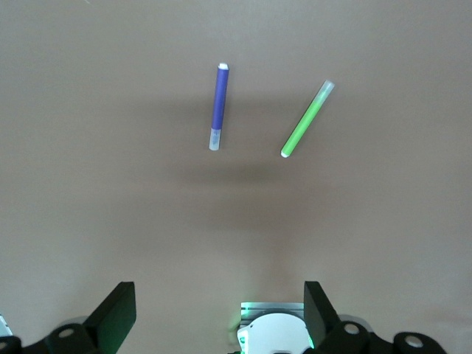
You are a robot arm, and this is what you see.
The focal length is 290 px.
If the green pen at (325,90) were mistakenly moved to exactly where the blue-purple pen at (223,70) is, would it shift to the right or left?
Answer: left
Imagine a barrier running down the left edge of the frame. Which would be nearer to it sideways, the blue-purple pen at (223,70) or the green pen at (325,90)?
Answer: the blue-purple pen
